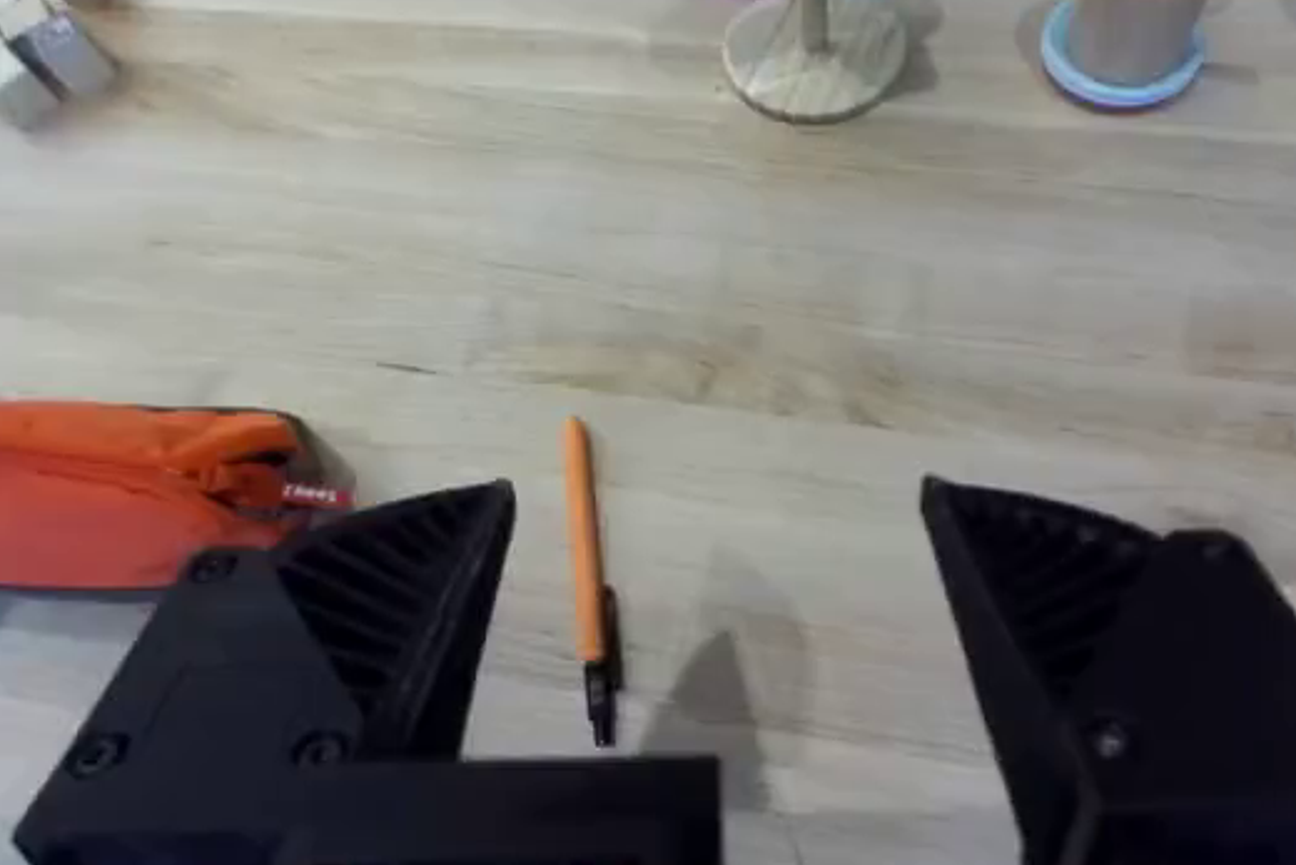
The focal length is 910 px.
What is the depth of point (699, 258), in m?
0.46
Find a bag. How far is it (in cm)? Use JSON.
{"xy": [61, 494], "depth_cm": 36.4}
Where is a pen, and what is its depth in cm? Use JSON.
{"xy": [591, 597], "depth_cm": 38.4}
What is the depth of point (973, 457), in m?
0.40
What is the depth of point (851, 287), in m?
0.44
